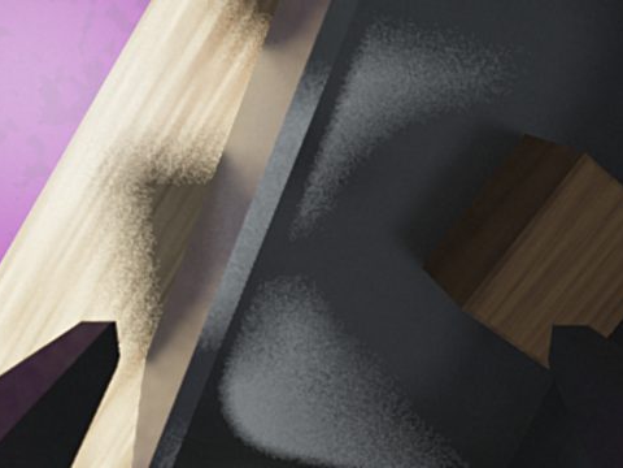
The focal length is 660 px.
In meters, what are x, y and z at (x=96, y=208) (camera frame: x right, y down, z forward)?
(-0.045, -0.005, 0.140)

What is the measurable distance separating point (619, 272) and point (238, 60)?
90 mm

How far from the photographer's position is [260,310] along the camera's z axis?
15.1cm

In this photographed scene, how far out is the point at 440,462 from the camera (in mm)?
173

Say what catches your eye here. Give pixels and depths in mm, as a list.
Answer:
- block (550, 247): 130 mm
- bin (391, 193): 148 mm

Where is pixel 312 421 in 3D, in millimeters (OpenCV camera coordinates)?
(0, 46, 162)

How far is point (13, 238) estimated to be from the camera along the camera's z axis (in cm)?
14.0

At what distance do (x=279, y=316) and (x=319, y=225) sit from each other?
0.023 metres

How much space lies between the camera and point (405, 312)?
15.8 cm

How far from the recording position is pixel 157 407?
0.109 m

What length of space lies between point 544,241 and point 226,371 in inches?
3.02

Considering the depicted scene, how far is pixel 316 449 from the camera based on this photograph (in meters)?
0.165

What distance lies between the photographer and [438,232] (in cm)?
15.3

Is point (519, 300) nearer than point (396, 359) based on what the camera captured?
Yes

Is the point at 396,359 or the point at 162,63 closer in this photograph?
the point at 162,63

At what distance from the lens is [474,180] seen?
150mm

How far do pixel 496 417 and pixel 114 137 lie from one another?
0.118 metres
